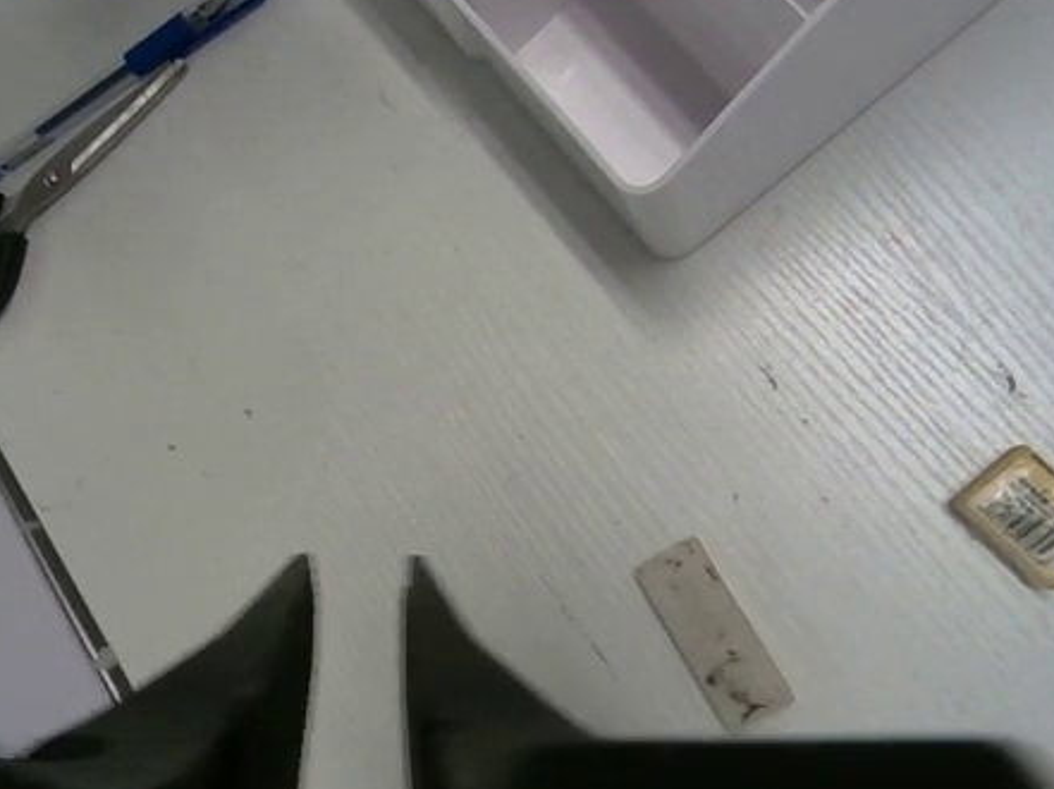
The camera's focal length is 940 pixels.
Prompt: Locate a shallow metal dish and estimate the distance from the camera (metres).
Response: I don't see any shallow metal dish in this image.

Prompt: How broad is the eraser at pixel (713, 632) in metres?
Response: roughly 0.02 m

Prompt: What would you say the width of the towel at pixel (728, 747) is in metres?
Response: I'd need a view that shows the towel, and this one doesn't.

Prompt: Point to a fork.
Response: I don't see the fork anywhere in the frame.

